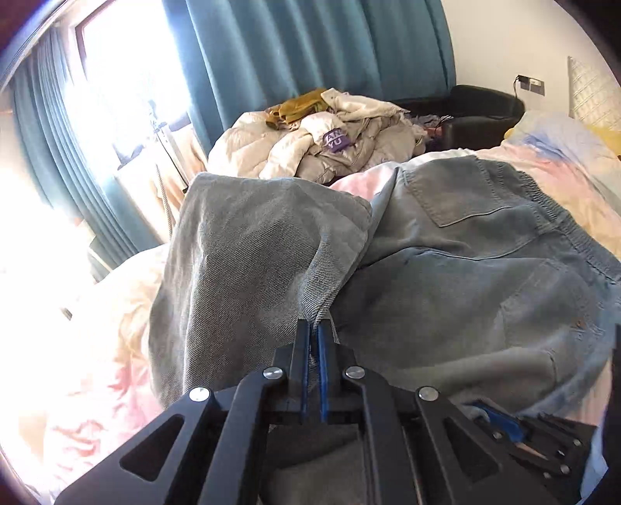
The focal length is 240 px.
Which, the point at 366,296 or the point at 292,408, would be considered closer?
the point at 292,408

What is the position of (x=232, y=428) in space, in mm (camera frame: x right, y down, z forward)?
(-21, 44, 51)

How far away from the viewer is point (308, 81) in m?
0.748

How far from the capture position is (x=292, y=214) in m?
0.151

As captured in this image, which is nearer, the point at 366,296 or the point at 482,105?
the point at 366,296

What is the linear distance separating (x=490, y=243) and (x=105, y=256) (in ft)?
5.246

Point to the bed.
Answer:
(562, 182)

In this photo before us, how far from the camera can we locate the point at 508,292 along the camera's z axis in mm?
152

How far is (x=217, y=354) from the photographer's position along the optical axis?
0.121m

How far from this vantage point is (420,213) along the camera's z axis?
0.212 m

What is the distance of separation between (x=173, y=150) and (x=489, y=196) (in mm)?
1288

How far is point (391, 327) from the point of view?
16.6 cm

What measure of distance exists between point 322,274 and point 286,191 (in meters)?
0.069

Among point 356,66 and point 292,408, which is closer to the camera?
point 292,408

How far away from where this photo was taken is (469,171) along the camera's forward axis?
21.5 centimetres

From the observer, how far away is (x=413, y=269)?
0.186 meters

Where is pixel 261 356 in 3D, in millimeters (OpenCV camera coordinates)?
(-28, 53, 129)

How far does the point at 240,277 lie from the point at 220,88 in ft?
3.750
